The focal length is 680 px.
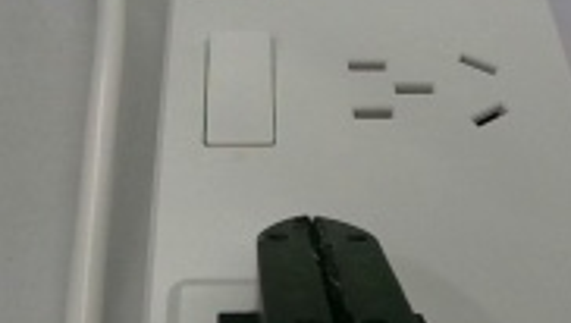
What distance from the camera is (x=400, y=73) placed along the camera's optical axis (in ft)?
0.473

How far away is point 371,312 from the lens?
0.076m

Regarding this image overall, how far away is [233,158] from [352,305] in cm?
5.8

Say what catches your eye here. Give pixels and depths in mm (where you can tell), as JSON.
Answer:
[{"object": "cable", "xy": [95, 170]}, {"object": "strip", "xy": [531, 170], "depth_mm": 131}]

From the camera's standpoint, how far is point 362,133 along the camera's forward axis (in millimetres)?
135

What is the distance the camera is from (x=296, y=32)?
0.492 feet

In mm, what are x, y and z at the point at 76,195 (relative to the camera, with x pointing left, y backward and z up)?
(47, -151, -8)

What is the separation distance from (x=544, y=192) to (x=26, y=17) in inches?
5.44

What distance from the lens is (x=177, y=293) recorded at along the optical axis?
111 mm

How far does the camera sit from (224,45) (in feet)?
0.477

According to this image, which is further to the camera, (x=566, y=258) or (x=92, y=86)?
(x=92, y=86)

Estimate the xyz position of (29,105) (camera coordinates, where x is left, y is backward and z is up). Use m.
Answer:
(0.063, -0.167, 0.014)

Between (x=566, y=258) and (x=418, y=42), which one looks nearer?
(x=566, y=258)

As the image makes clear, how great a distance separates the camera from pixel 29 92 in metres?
0.169

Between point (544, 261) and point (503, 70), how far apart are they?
4.5cm

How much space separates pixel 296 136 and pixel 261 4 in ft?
0.123

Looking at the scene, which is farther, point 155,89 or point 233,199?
point 155,89

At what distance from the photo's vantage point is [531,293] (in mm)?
116
